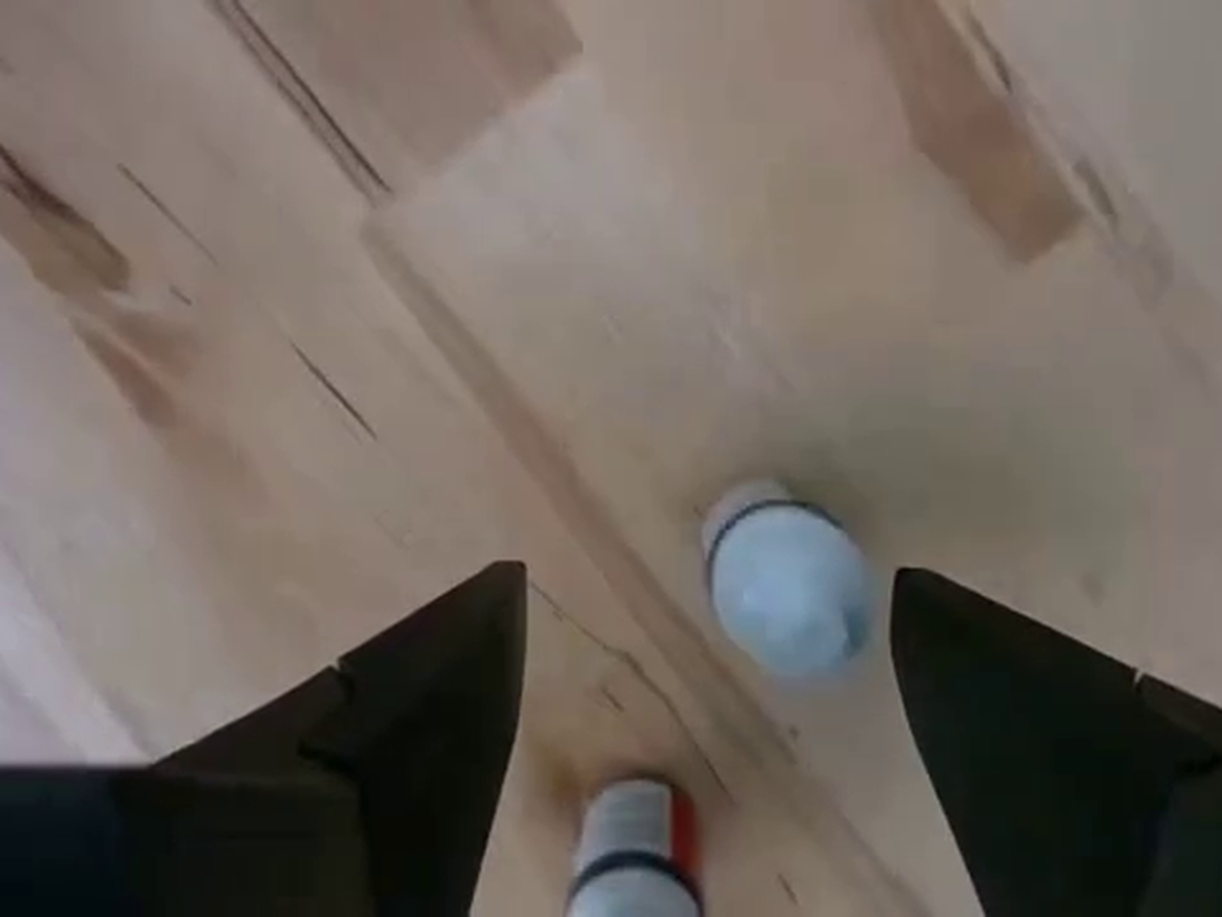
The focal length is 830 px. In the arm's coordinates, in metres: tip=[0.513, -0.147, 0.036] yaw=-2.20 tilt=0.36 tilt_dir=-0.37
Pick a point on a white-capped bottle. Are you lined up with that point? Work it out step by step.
White-capped bottle: at (790, 579)
Where the gripper would land: (726, 609)
Error right in the picture ≈ 0.006 m
Error up in the picture ≈ 0.008 m
Picture right, in the arm's axes = (cos(yaw), sin(yaw)) = (cos(-2.20), sin(-2.20)) = (-0.589, -0.808)
Picture up, in the arm's axes = (-sin(yaw), cos(yaw)) = (0.808, -0.589)
Move = error right · picture right + error up · picture up = 0.006 · (-0.589, -0.808) + 0.008 · (0.808, -0.589) = (0.003, -0.010) m
Goal = tip + move = (0.513, -0.147) + (0.003, -0.010) = (0.516, -0.157) m
Distance to move = √(0.003² + (-0.010)²) = 0.010 m
Lined up (within 0.02 m)? 0.010 < 0.02, so yes
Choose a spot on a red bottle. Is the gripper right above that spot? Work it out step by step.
Red bottle: at (625, 849)
Where the gripper would land: (726, 609)
Error right in the picture ≈ -0.014 m
Error up in the picture ≈ -0.032 m
Picture right, in the arm's axes = (cos(yaw), sin(yaw)) = (cos(-2.20), sin(-2.20)) = (-0.589, -0.808)
Picture up, in the arm's axes = (-sin(yaw), cos(yaw)) = (0.808, -0.589)
Move = error right · picture right + error up · picture up = -0.014 · (-0.589, -0.808) + (-0.032) · (0.808, -0.589) = (-0.018, 0.030) m
Goal = tip + move = (0.513, -0.147) + (-0.018, 0.030) = (0.495, -0.117) m
Distance to move = √((-0.018)² + 0.030²) = 0.035 m
Lined up (within 0.02 m)? 0.035 ≥ 0.02, so no
